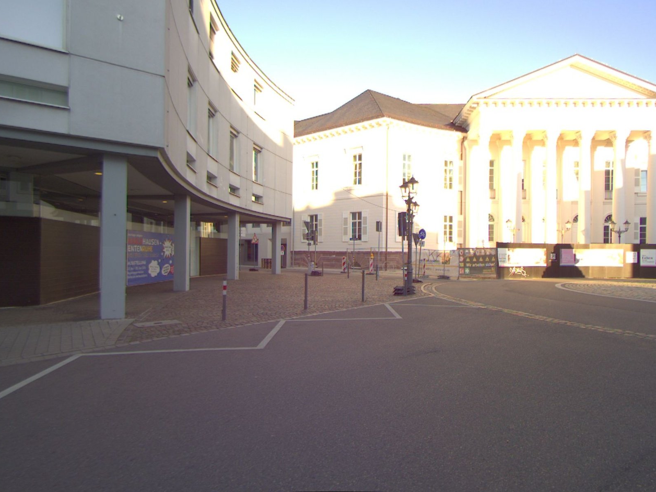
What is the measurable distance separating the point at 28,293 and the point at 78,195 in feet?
21.4

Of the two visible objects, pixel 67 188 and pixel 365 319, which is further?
pixel 67 188

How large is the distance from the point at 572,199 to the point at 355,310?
122 feet

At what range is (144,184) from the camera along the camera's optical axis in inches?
530

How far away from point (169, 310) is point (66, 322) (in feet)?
7.12

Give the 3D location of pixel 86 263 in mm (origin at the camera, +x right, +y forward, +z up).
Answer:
(-7937, 13501, -553)

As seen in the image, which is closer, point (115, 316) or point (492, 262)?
point (115, 316)

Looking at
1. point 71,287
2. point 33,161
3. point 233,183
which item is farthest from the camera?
point 233,183

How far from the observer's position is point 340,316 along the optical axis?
935 centimetres

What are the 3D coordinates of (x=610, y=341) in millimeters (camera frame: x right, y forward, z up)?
(4752, 6637, -1548)

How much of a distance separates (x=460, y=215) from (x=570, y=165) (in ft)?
38.6

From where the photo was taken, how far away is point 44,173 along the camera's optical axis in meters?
11.6

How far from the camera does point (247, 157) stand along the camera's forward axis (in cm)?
2226

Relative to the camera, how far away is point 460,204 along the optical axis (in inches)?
1578

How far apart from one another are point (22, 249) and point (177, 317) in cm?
477

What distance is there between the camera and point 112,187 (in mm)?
9049

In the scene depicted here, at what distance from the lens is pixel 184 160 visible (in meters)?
14.6

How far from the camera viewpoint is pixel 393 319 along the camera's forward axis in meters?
8.80

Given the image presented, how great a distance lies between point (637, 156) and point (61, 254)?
47689 millimetres

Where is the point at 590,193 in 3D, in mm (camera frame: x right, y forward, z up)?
(25541, 38634, 4938)

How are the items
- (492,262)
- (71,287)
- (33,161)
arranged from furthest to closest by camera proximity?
1. (492,262)
2. (71,287)
3. (33,161)

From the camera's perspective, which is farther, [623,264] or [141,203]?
[623,264]

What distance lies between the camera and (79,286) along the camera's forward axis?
510 inches
